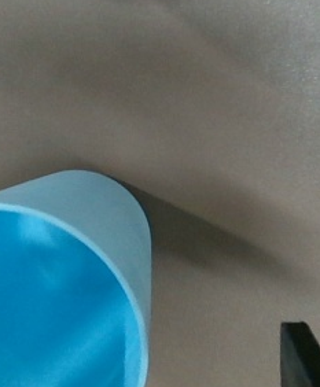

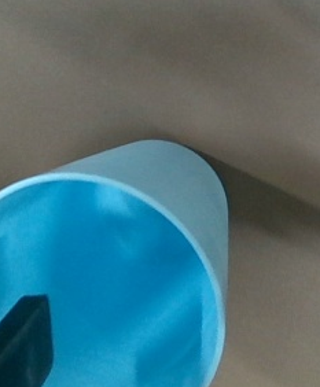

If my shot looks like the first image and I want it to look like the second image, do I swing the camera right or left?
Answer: Left
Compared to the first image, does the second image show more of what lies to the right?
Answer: No
